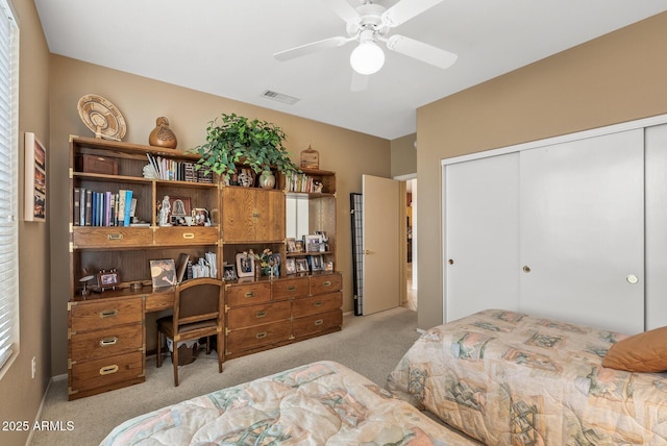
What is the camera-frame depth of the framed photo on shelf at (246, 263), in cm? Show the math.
Opposite edges: (244, 251), (244, 278)
Real size parallel to the image plane ~ 28.9 cm
Size in the image = 278 - 251 = 27 px
Focal length ~ 310 px
Depth = focal length * real size / size in the image = 310 * 28.9 / 27 = 331.8 cm
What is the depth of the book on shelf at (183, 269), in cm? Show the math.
Opposite edges: (185, 253), (178, 283)
Real size parallel to the image plane ~ 30.5 cm
Size in the image = sqrt((185 - 178)**2 + (283 - 253)**2) = 31 px
Depth = focal length * real size / size in the image = 310 * 30.5 / 31 = 305.0 cm
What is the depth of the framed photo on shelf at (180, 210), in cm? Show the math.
Opposite edges: (180, 196), (180, 224)
Real size parallel to the image plane ~ 28.0 cm
Size in the image = 224 - 196 = 28 px
Depth = focal length * real size / size in the image = 310 * 28.0 / 28 = 310.0 cm
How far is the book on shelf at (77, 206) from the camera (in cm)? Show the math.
Opposite edges: (77, 187), (76, 225)
Real size parallel to the image plane ~ 30.4 cm
Size in the image = sqrt((77 - 76)**2 + (225 - 187)**2) = 38 px
Depth = focal length * real size / size in the image = 310 * 30.4 / 38 = 248.0 cm
